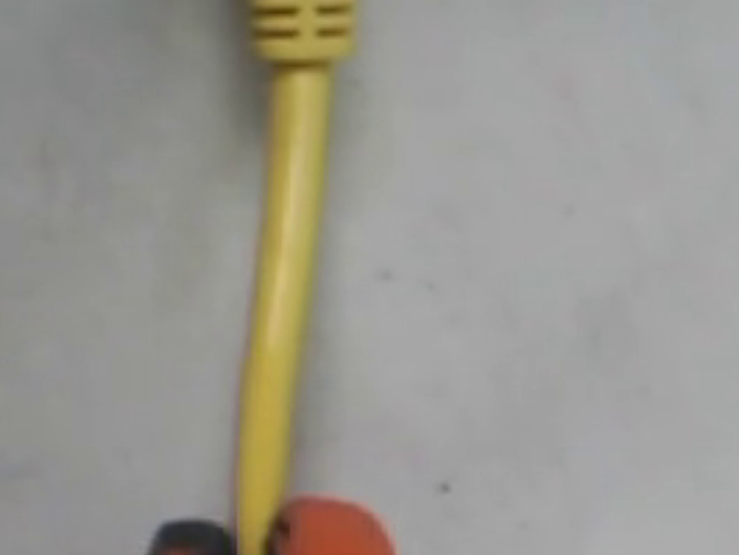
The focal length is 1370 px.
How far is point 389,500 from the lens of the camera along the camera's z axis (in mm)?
154

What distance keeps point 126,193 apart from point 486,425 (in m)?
0.048

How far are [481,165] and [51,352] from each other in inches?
2.01

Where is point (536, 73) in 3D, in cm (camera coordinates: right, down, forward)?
(1.8, -2.3, 15.4)

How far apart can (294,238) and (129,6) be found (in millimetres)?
31

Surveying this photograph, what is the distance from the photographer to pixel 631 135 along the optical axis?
0.158 metres

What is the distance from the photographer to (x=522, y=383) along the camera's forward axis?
0.157 meters

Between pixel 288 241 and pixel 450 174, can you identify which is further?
pixel 450 174

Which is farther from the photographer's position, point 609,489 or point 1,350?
point 609,489

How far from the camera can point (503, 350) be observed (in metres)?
0.156

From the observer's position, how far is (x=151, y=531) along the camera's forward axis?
14.6 cm

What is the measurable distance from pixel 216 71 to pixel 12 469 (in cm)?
4.7

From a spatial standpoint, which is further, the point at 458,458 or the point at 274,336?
the point at 458,458

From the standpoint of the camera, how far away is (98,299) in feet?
0.464

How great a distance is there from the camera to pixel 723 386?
0.165 m

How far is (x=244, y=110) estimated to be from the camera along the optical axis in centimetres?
14.4

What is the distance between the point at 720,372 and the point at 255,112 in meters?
0.063

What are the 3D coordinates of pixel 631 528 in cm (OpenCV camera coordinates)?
(3.0, 2.9, 16.3)

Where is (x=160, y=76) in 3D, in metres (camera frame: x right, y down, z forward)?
(-0.022, -0.021, 0.141)

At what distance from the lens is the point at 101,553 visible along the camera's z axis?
144mm
